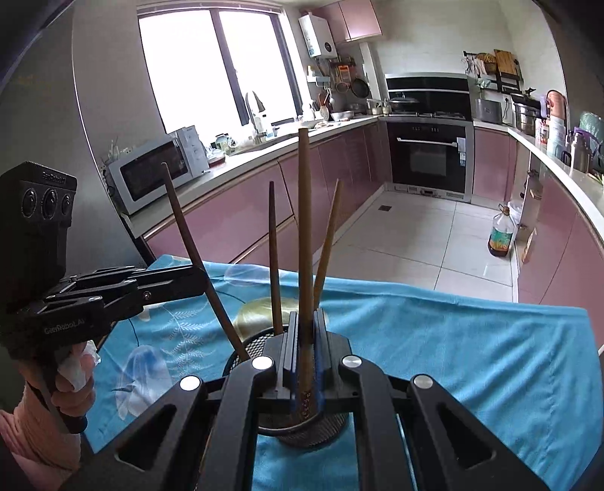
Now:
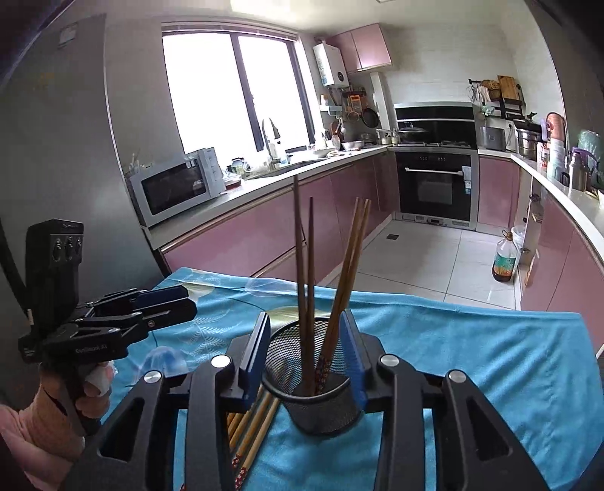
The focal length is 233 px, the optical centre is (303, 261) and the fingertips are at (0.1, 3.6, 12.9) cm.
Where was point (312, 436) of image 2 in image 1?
[293, 448]
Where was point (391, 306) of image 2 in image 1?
[381, 297]
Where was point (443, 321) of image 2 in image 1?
[440, 316]
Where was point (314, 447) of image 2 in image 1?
[295, 459]
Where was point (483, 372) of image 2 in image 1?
[483, 376]
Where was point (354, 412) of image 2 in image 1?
[337, 424]
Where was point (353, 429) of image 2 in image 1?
[338, 441]
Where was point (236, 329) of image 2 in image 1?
[213, 325]
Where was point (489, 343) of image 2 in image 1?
[491, 342]
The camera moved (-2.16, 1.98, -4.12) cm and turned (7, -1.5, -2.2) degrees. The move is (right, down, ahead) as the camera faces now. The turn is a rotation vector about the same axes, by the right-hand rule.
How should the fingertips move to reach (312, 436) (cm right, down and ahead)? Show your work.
Same point in image 1: (293, 448)
Lens distortion: too large to triangulate
Depth by eye ≈ 19.1 cm
Right of the camera ≈ 0.9 cm
Down from the camera ≈ 18.2 cm
From the fingertips = (right, down, depth) − fingertips = (0.9, 18.2, 19.1) − (0.1, 3.6, 12.9) = (0.8, 14.6, 6.2) cm
Between the fingers? no
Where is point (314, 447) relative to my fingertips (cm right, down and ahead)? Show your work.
Same point in image 1: (295, 459)
Lens distortion: too large to triangulate
Depth by eye ≈ 17.9 cm
Right of the camera ≈ 1.1 cm
Down from the camera ≈ 18.7 cm
From the fingertips = (right, down, depth) − fingertips = (1.1, 18.7, 17.9) − (0.1, 3.6, 12.9) = (1.0, 15.1, 5.0) cm
Between the fingers? no
